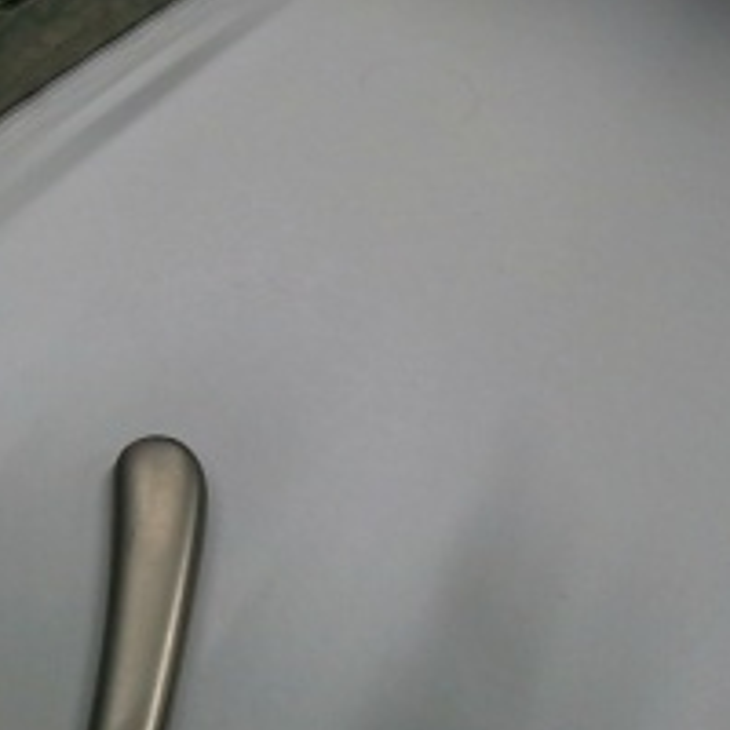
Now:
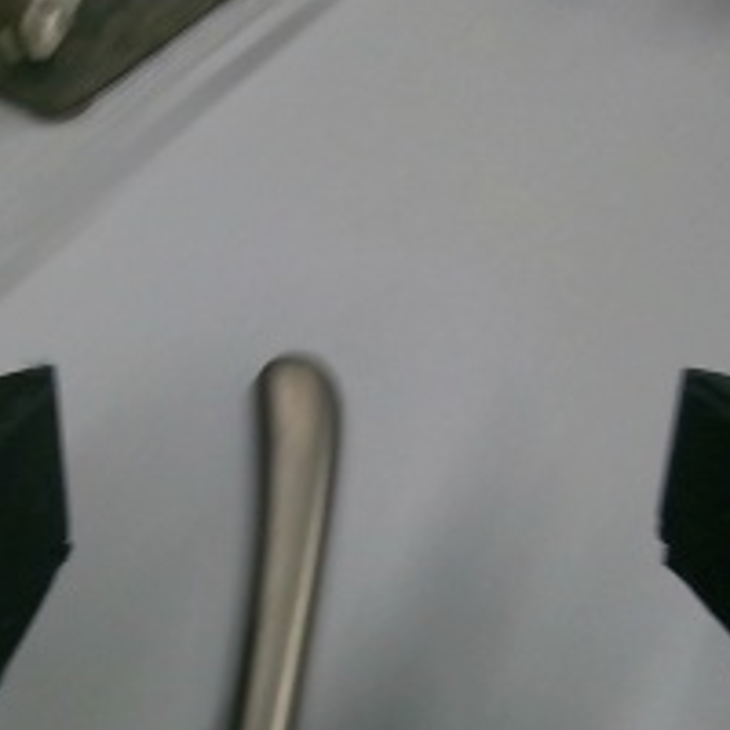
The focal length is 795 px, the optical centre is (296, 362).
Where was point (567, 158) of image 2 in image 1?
[464, 213]
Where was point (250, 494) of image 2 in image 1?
[100, 598]
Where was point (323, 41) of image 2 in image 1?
[214, 87]
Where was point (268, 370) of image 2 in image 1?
[128, 452]
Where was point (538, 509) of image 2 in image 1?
[421, 606]
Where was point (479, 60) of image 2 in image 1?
[377, 108]
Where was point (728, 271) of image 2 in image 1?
[625, 334]
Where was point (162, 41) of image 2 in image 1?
[40, 85]
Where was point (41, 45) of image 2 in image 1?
out of view
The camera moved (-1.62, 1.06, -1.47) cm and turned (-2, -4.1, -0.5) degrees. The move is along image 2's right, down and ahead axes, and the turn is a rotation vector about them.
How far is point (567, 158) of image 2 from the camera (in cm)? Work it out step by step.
In image 1: (464, 213)
Lens distortion: small
Corrected for the turn = (464, 213) rotated by (2, 4.1, 0.5) degrees = (527, 183)
Parallax in x = 527 - 567 = -40 px
Pixels from centre = 527 - 296 = 231 px
Depth = (focal length · move right - pixels from centre · move ahead) / parallax = (795 · (-1.62) - 231 · (-1.47)) / (-40) = (-1287.9 - (-339.57)) / (-40) = -948.33 / (-40) = 23.7 cm
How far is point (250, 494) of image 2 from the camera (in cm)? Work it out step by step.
In image 1: (100, 598)
Lens distortion: small
Corrected for the turn = (100, 598) rotated by (2, 4.1, 0.5) degrees = (159, 563)
Parallax in x = 159 - 250 = -91 px
Pixels from centre = 159 - 296 = -137 px
Depth = (focal length · move right - pixels from centre · move ahead) / parallax = (795 · (-1.62) - (-137) · (-1.47)) / (-91) = (-1287.9 - 201.39) / (-91) = -1489.29 / (-91) = 16.4 cm
